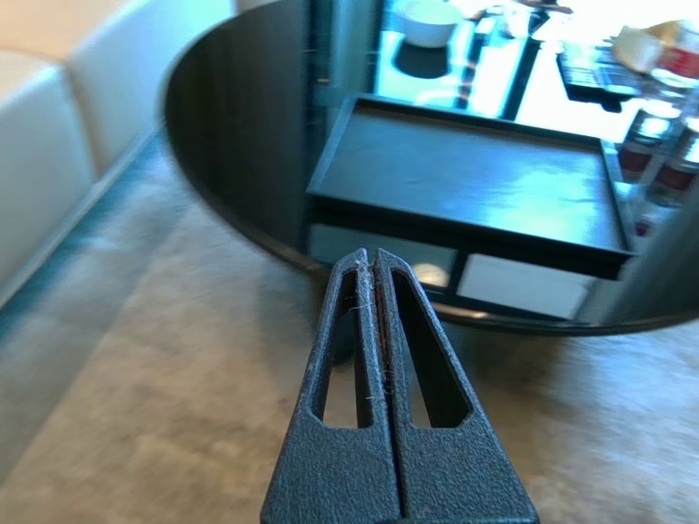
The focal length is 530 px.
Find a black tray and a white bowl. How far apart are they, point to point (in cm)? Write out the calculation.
Black tray: at (451, 178), depth: about 64.8 cm
White bowl: at (426, 26), depth: about 91.2 cm
Difference in the image plane: about 32.8 cm
Depth difference = 91.2 - 64.8 = 26.4 cm
Total distance = sqrt(difference in the image plane^2 + depth difference^2) = sqrt(32.8^2 + 26.4^2) = 42.1 cm
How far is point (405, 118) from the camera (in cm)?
73.7
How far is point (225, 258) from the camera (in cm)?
118.4
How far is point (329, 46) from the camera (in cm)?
91.3
